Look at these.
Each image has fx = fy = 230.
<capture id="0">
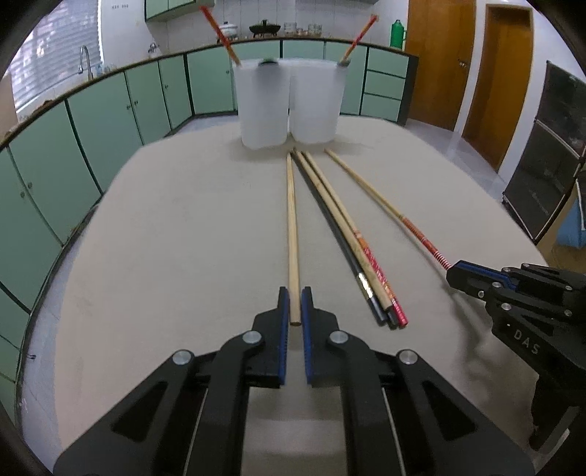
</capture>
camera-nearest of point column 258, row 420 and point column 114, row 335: point column 258, row 420
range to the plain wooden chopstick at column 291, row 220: 18.5 cm
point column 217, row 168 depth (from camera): 25.8 cm
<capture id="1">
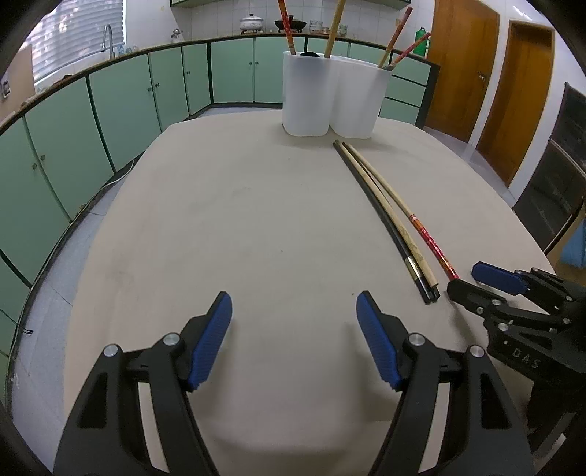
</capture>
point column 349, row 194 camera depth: 21.5 cm
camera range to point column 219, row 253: 16.1 cm
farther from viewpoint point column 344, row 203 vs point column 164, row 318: point column 344, row 203
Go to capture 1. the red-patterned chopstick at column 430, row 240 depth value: 17.6 cm
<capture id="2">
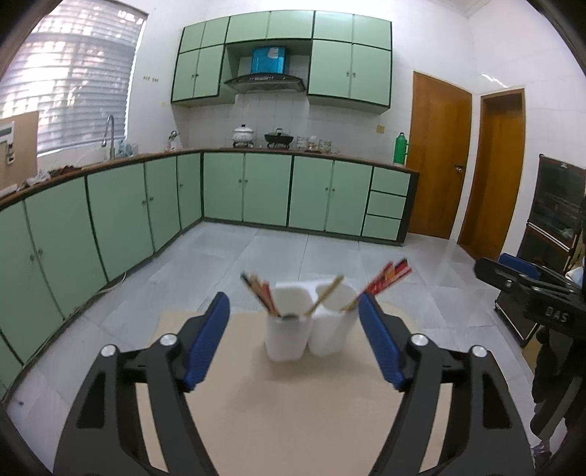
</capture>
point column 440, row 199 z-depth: 216.3 cm
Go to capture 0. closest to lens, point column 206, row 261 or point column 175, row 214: point column 206, row 261
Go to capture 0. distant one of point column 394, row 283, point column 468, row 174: point column 468, row 174
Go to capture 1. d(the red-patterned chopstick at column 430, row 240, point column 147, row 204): 27.7 cm
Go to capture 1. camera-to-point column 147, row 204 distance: 19.4 cm
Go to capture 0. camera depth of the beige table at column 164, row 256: 17.0 cm
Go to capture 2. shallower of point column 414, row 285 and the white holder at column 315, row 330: the white holder at column 315, row 330
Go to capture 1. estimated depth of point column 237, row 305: 13.6 cm
